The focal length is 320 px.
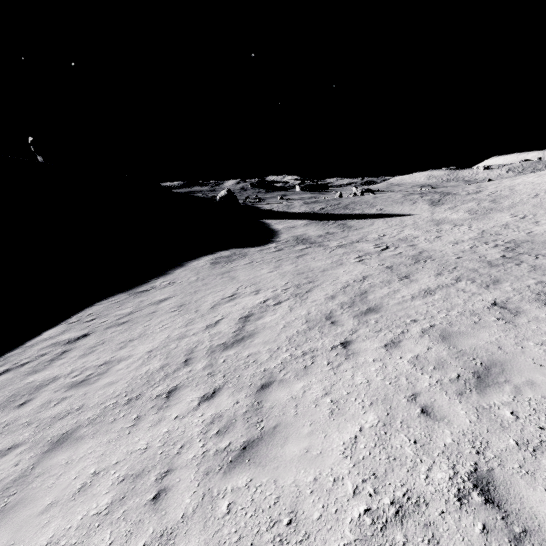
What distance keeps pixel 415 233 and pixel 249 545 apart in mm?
23481

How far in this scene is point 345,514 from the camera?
3900mm

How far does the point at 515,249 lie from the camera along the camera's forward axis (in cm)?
1398

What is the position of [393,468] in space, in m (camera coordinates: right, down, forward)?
(1.56, 2.52, 4.33)

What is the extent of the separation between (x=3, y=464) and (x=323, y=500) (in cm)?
607

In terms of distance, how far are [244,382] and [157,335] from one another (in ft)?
16.6

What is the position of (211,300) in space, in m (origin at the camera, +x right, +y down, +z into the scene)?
(-2.62, 1.14, 13.65)

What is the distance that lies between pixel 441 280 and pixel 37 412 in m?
12.3

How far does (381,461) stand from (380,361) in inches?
100

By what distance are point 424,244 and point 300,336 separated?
1334 cm

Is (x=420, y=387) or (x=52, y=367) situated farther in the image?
(x=52, y=367)

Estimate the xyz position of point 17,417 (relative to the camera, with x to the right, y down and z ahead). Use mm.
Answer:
(-6027, 3390, 7638)

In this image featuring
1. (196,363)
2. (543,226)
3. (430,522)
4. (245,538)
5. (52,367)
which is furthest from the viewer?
(543,226)

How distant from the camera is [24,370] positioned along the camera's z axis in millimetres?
9998

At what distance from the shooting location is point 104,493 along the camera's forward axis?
16.4 feet

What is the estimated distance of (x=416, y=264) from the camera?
1394 cm

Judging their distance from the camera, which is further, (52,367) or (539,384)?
(52,367)

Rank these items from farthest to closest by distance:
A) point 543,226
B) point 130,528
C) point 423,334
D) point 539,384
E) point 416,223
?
point 416,223, point 543,226, point 423,334, point 539,384, point 130,528

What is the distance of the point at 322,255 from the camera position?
19530 mm

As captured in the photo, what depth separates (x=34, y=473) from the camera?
5730mm

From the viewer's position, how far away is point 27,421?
7386 mm

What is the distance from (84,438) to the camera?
639 cm

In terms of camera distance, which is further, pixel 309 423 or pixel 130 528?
pixel 309 423
